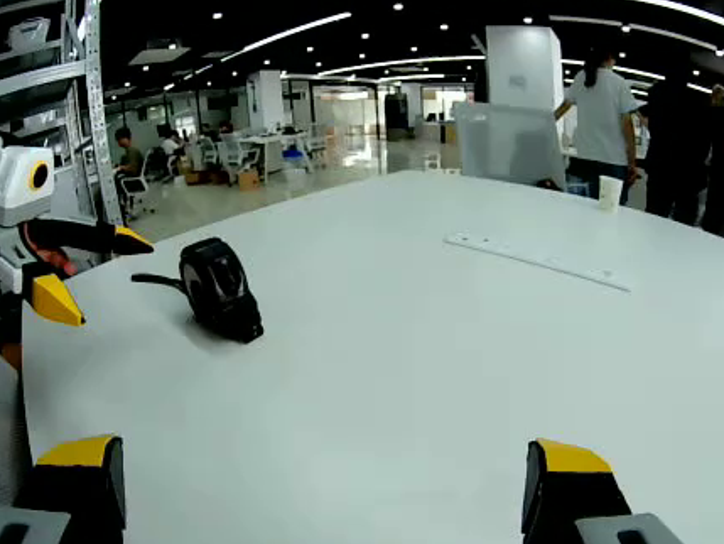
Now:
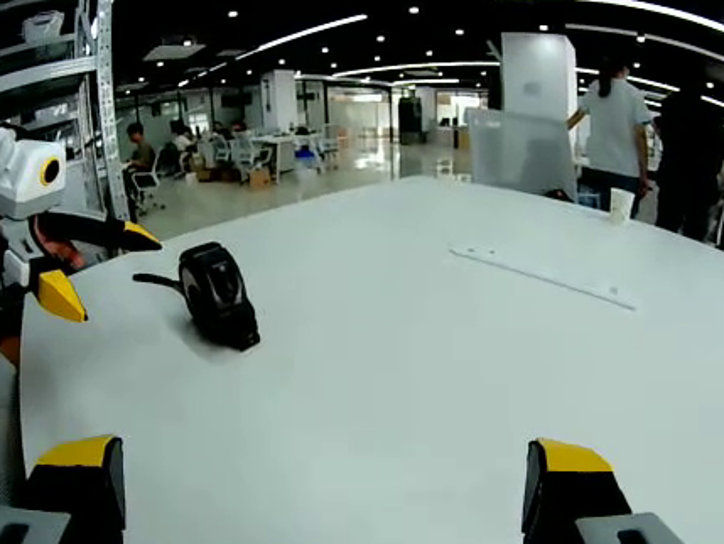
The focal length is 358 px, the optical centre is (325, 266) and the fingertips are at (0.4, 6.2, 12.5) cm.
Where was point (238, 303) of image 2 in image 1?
[241, 295]
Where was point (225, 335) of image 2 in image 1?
[228, 328]
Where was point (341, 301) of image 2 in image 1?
[341, 292]
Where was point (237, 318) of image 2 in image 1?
[240, 311]
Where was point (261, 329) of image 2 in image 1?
[264, 322]
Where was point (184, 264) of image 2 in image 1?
[186, 260]
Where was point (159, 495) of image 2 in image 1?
[161, 494]
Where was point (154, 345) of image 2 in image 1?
[154, 344]
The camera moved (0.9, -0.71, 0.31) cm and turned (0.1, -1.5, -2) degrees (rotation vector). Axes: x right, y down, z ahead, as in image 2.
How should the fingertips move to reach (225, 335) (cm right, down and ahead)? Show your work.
Same point in image 1: (228, 328)
Lens distortion: small
Corrected for the turn = (228, 328) rotated by (-0.1, 1.5, 2) degrees = (236, 325)
Shift in x = 236 - 225 = 11 px
Pixels from centre = 236 - 325 = -89 px
Depth = (focal length × move right - pixels from centre × move ahead) / shift = (358 × 0.9 - (-89) × 0.31) / 11 = (322.2 - (-27.59)) / 11 = 349.79 / 11 = 31.8 cm
Right of the camera ≈ -9.3 cm
Down from the camera ≈ 6.3 cm
Offset = (right, down, depth) - fingertips = (-9.3, 6.3, 31.8) - (0.4, 6.2, 12.5) = (-9.7, 0.1, 19.3) cm
Would the fingertips close on that exact spot? no
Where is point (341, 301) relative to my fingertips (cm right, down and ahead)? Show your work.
Same point in image 1: (341, 292)
Lens distortion: small
Corrected for the turn = (341, 292) rotated by (-0.1, 1.5, 2) degrees = (349, 293)
Shift in x = 349 - 341 = 8 px, too small to triangulate
Depth ≈ 38.8 cm
Right of the camera = (x - centre x) × depth / focal length = (341 - 325) × 38.8 / 358 = 1.7 cm
Down from the camera = (y - centre y) × depth / focal length = (301 - 266) × 38.8 / 358 = 3.8 cm
Offset = (right, down, depth) - fingertips = (1.7, 3.8, 38.8) - (0.4, 6.2, 12.5) = (1.3, -2.4, 26.3) cm
Would the fingertips close on that exact spot? no
